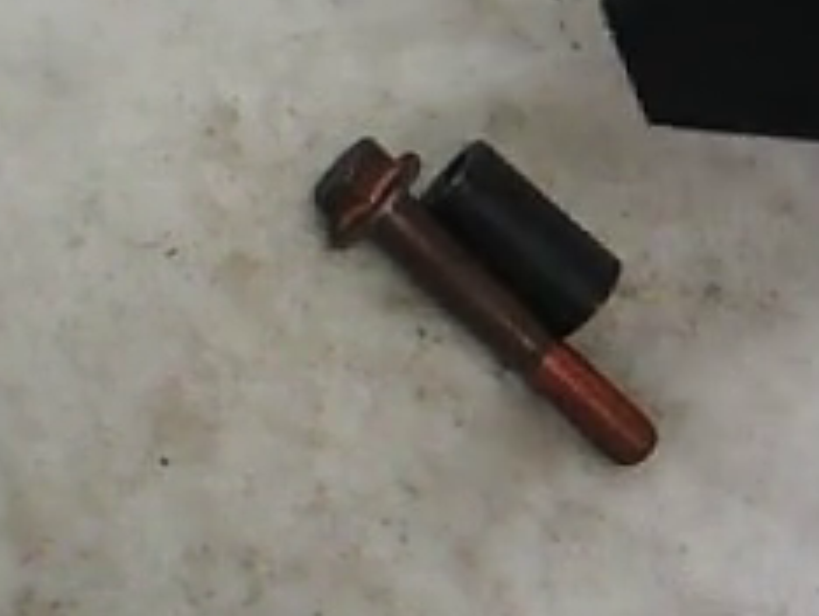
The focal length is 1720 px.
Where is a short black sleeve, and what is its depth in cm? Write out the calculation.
Location: (516, 232)
Opposite edges: (449, 162), (598, 311)
Span in the image = √((598 − 449)² + (311 − 162)²) = 211 px
Real span ≈ 3.5 cm
Depth = focal length × real span ÷ span in the image = 1720 × 3.5 ÷ 211 = 28.5 cm
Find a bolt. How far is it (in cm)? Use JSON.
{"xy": [484, 299], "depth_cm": 28.6}
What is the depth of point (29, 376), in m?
0.254
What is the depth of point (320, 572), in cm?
26.9
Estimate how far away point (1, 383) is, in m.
0.252
